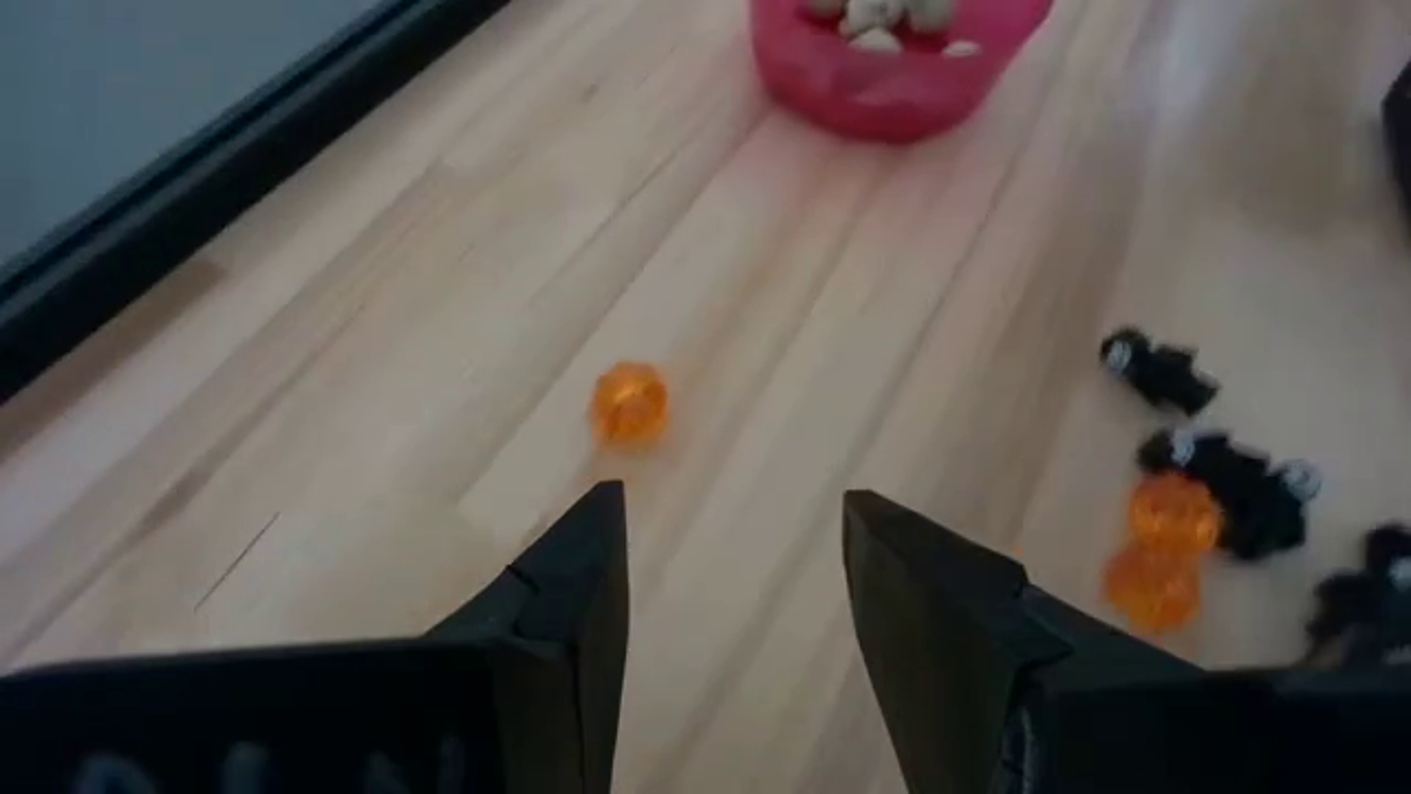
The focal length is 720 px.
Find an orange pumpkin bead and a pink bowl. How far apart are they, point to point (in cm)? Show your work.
Orange pumpkin bead: pixel (1173, 510), depth: about 20.5 cm
Pink bowl: pixel (885, 98), depth: about 26.4 cm
Difference in the image plane: about 16.0 cm
Depth difference = 26.4 - 20.5 = 5.9 cm
Total distance = sqrt(difference in the image plane^2 + depth difference^2) = sqrt(16.0^2 + 5.9^2) = 17.1 cm
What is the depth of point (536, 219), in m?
0.25
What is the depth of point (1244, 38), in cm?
32.8
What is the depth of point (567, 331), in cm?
22.8
